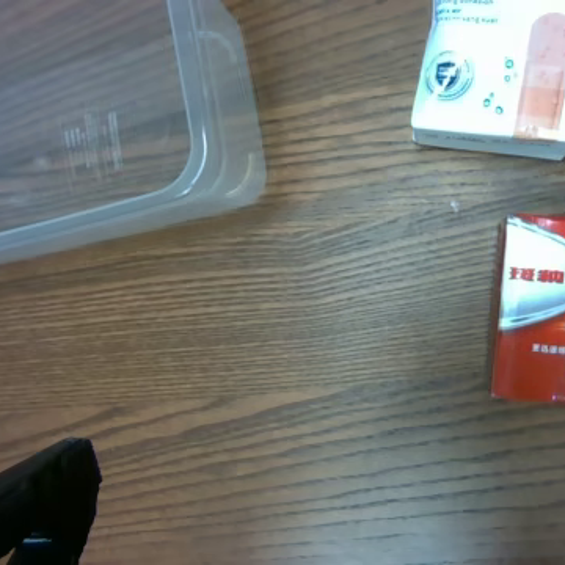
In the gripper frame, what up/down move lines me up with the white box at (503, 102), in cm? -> The gripper should go 5 cm up.
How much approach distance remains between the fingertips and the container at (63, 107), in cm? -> Close to 27 cm.
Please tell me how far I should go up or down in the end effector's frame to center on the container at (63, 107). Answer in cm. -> The gripper should go 4 cm up.
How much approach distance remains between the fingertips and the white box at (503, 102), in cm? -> Close to 17 cm.
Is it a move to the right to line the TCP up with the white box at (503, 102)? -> yes
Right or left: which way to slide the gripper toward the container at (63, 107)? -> Left for the container at (63, 107).
